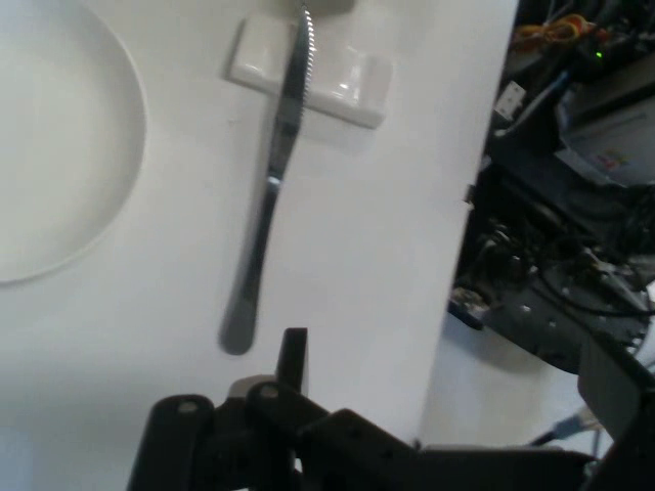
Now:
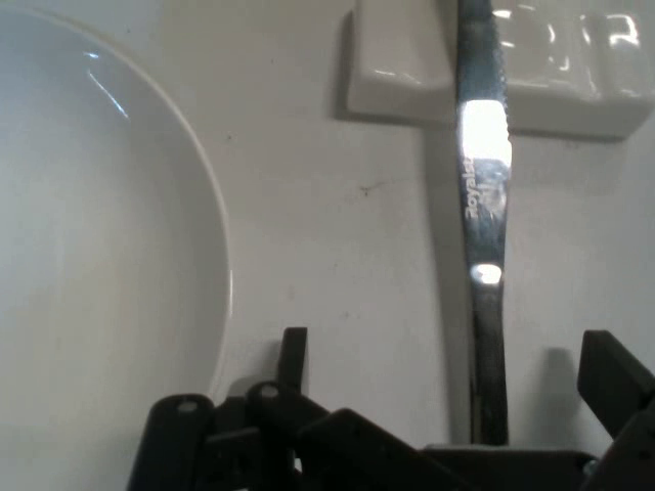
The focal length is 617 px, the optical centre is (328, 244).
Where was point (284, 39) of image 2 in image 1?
[206, 25]
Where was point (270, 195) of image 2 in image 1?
[179, 114]
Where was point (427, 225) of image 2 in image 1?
[257, 149]
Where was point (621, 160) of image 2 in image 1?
[369, 139]
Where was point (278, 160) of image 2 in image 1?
[187, 95]
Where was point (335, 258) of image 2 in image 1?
[205, 155]
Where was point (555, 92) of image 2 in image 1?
[335, 98]
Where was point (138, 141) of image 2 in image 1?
[113, 72]
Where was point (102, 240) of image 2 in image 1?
[86, 118]
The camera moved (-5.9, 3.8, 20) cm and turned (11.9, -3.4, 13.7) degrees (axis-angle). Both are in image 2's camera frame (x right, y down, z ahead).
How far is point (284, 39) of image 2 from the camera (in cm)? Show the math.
Match in image 1: (206, 25)
Lens distortion: small
With the camera's turn undone = (206, 25) rotated by (-11.9, 3.4, -13.7) degrees = (217, 190)
Shift in y = 190 - 39 = 151 px
Pixels from centre = 190 - 244 = -54 px
Depth = (focal length * move down - pixels from centre * move ahead) / shift = (617 * 3.8 - (-54) * 20) / 151 = (2344.6 - (-1080)) / 151 = 3424.6 / 151 = 22.7 cm
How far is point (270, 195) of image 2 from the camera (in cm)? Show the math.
Match in image 1: (179, 114)
Lens distortion: small
With the camera's turn undone = (179, 114) rotated by (-11.9, 3.4, -13.7) degrees = (208, 277)
Shift in y = 277 - 195 = 82 px
Pixels from centre = 277 - 244 = 33 px
Depth = (focal length * move down - pixels from centre * move ahead) / shift = (617 * 3.8 - 33 * 20) / 82 = (2344.6 - 660) / 82 = 1684.6 / 82 = 20.5 cm
